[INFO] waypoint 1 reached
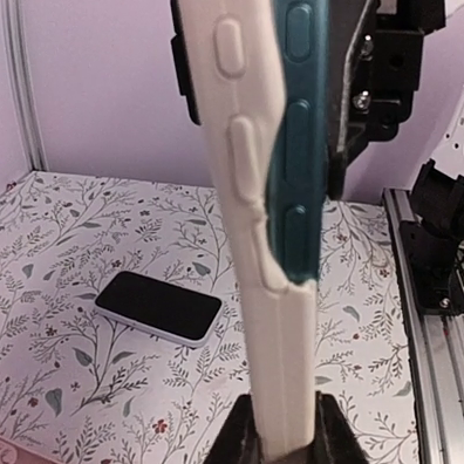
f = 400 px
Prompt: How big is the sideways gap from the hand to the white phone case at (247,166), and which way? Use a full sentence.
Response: Relative to the jaws, the side-to-side position of the white phone case at (247,166) is 5 millimeters left.

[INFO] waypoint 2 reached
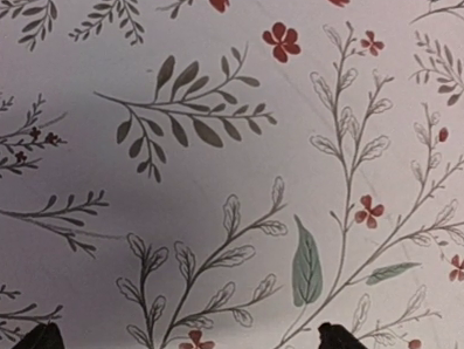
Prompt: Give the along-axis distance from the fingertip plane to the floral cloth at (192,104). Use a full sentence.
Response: Along the tool axis, the floral cloth at (192,104) sits beyond the tool tip by 79 millimeters.

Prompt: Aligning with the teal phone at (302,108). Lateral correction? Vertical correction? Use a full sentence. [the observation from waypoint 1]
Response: Pointing the fingers straight at the teal phone at (302,108) calls for a shift of 2 millimeters right and 77 millimeters up.

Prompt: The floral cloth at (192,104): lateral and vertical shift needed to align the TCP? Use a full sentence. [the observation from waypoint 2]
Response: The end effector points straight at the floral cloth at (192,104) after shifting 1 millimeter right and 37 millimeters up.

